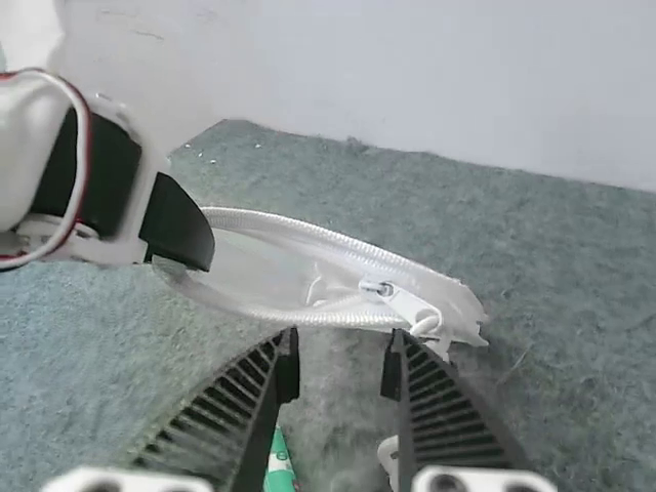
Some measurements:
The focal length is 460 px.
Between point <616, 109> and point <632, 142>, how far is it?
1. 6.5cm 2. 3.1cm 3. 13.7cm 4. 28.7cm
2.
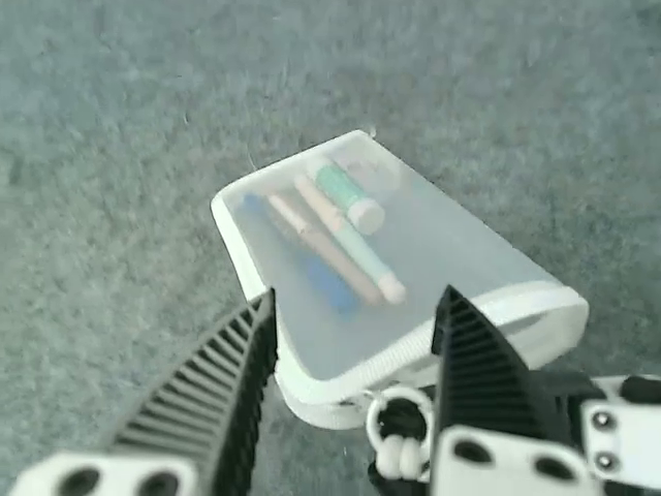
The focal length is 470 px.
Between point <176, 205> and point <501, 412>, how far is it?
1. 8.9cm 2. 4.6cm 3. 17.1cm 4. 33.1cm
4.
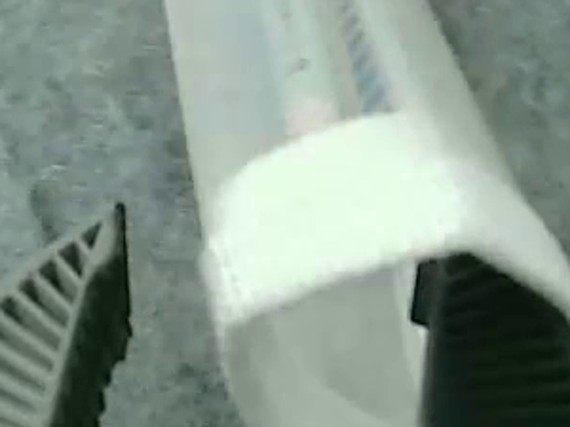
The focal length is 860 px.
Between point <29, 207> and point <491, 82>, how far is it?
1. 15.3cm 2. 3.6cm 3. 31.5cm 4. 7.4cm
1.
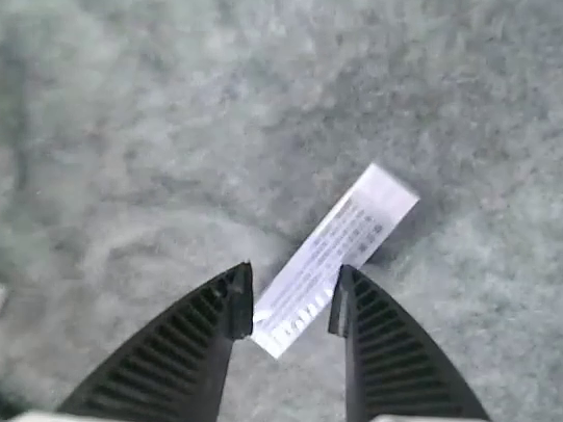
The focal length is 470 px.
Between point <355, 85> and point <378, 391>, how far is it?
1. 31.2cm 2. 7.6cm 3. 15.4cm
2.
